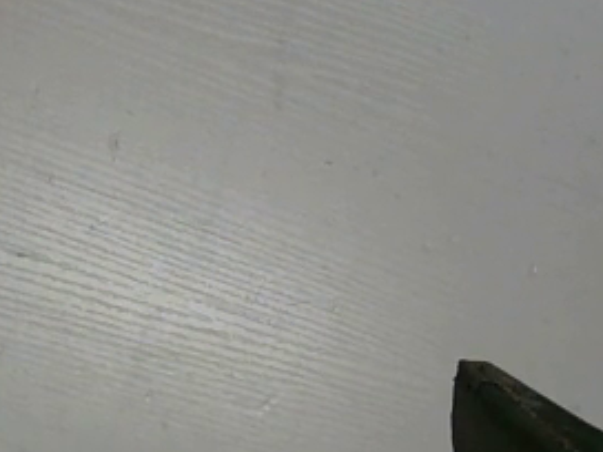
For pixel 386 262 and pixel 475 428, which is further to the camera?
pixel 386 262

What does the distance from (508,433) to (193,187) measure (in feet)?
0.69

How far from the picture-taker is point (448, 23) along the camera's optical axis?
359 mm

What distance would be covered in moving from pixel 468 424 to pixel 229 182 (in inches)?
7.58

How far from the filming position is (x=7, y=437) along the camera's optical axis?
27.4 centimetres

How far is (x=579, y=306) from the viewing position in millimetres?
348

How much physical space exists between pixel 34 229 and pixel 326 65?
0.13 meters

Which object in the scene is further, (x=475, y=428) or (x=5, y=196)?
(x=5, y=196)

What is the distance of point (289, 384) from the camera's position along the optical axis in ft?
1.00

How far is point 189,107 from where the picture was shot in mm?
318

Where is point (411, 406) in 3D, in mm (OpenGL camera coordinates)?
(40, -66, -318)

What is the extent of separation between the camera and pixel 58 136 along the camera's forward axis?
0.30m

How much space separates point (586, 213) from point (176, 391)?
0.591 ft

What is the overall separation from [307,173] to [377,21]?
7.1 cm

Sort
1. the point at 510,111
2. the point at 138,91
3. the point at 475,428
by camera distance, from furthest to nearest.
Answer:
1. the point at 510,111
2. the point at 138,91
3. the point at 475,428

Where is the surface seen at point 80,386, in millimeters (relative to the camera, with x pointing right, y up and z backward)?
(-74, -54, -285)

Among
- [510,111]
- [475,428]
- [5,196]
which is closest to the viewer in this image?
[475,428]

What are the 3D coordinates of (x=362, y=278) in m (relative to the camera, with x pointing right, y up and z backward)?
(0.022, -0.020, -0.324)

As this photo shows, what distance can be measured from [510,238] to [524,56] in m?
0.08

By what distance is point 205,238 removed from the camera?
30.9cm

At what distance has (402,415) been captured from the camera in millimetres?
316

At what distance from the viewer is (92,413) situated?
0.28 m

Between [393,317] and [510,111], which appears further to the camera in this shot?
[510,111]
